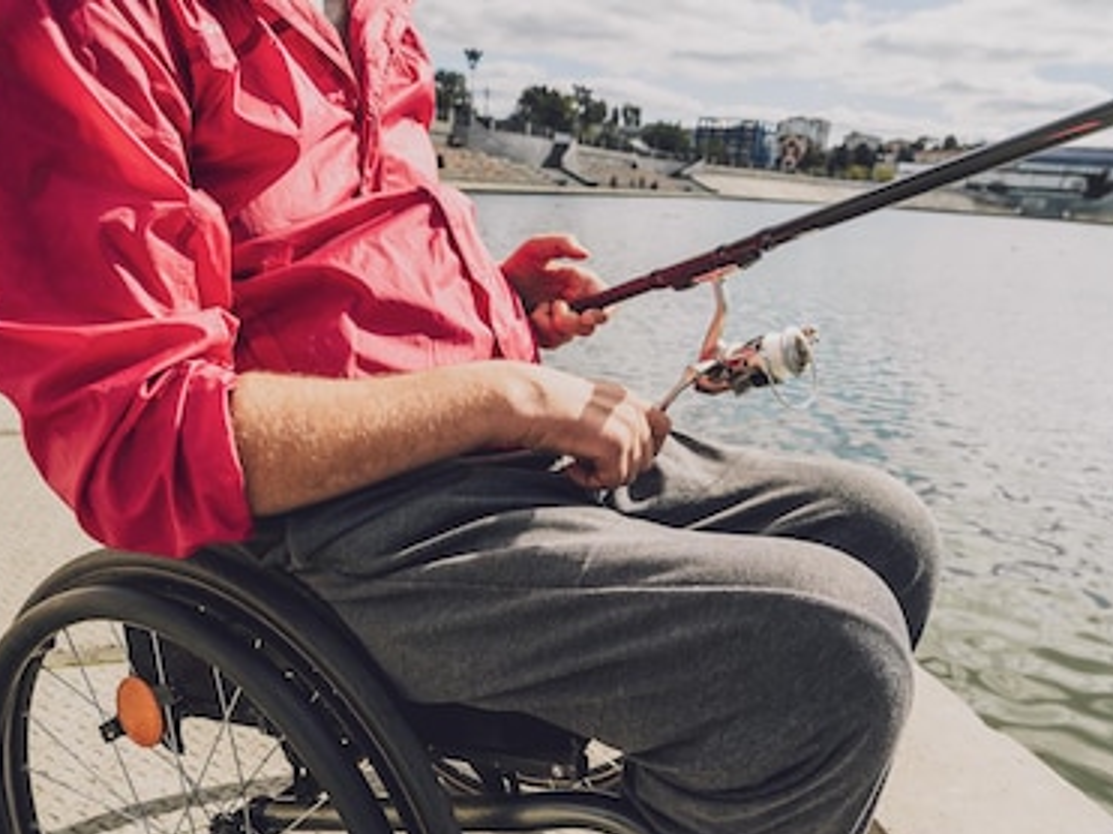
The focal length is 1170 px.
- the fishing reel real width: 8.1 cm.
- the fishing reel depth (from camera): 82.4 cm.
